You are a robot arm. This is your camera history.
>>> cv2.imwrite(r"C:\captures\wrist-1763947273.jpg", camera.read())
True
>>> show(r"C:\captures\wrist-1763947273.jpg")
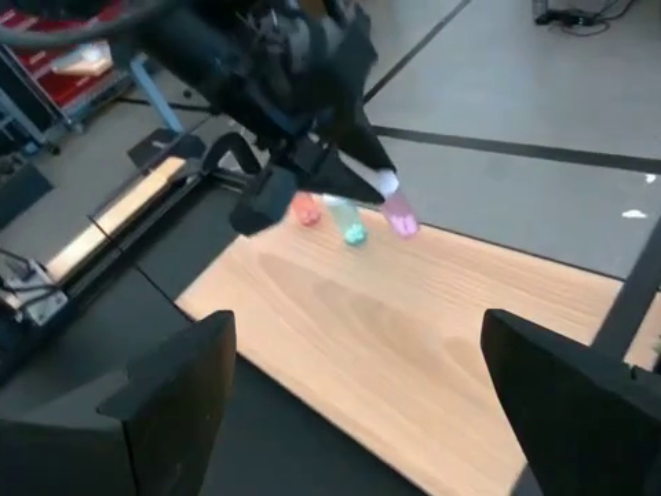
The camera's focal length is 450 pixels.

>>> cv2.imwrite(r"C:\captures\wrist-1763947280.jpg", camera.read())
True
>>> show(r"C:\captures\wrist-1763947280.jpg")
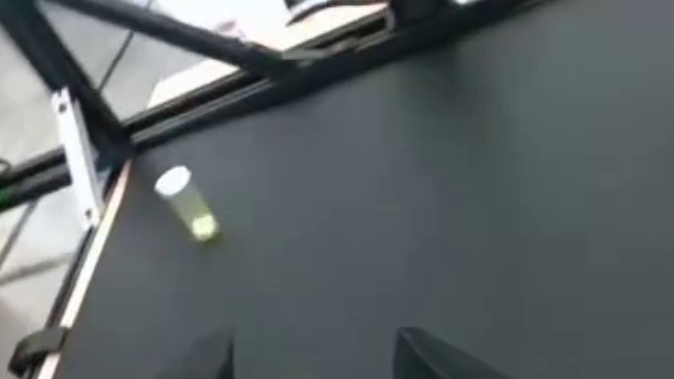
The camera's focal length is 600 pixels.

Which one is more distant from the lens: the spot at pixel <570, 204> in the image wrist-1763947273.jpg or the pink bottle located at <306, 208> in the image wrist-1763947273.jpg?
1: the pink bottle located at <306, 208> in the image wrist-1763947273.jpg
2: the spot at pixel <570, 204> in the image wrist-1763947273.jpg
2
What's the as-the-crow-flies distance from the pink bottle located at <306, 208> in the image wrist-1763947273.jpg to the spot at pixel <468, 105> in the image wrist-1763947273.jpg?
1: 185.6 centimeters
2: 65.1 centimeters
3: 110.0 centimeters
1
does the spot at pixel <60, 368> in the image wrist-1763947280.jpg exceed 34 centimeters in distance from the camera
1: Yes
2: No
1
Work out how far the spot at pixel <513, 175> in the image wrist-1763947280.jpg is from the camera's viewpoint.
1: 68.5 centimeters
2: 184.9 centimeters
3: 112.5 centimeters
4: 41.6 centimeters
4
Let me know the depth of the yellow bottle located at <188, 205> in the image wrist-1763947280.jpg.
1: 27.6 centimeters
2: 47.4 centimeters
2
